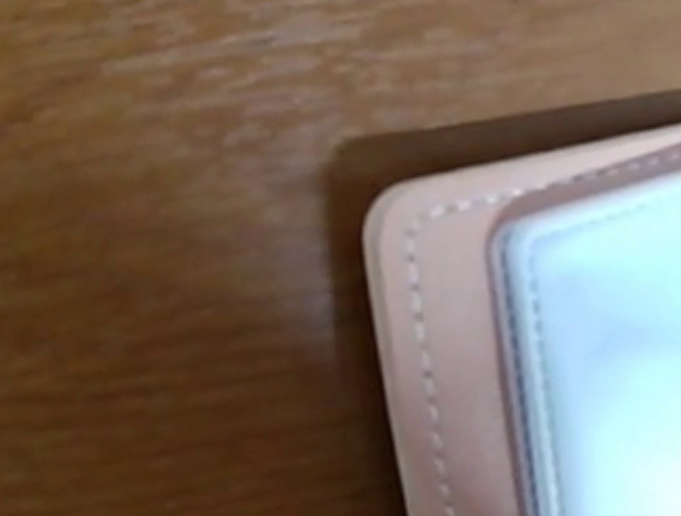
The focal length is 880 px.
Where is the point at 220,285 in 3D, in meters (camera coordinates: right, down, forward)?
(-0.011, 0.003, 0.080)

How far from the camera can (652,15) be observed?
0.092m

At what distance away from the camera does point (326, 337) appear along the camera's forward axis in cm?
8.5

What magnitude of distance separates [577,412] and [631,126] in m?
0.032

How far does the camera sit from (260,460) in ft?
0.276

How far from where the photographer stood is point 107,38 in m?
0.073

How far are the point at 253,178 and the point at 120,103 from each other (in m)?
0.014

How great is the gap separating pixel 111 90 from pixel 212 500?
0.039 meters

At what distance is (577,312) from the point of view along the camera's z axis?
0.276 ft

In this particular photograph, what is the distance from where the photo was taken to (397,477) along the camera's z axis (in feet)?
0.294

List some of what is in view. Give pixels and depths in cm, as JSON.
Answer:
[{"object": "card holder", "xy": [433, 400], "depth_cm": 8.4}]

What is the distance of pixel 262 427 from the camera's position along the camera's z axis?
0.084 m

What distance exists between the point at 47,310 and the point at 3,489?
0.059 feet

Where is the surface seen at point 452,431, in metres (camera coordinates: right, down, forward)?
(0.011, 0.017, 0.085)

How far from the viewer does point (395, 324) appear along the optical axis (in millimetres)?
84
